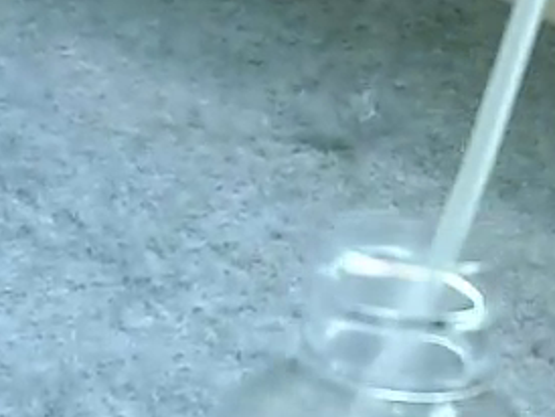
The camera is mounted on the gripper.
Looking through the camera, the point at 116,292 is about 32cm away.
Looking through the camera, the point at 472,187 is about 36cm away.
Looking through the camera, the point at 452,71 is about 45cm away.
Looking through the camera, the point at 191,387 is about 28cm away.
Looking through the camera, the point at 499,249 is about 34cm away.
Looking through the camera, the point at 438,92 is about 44cm away.
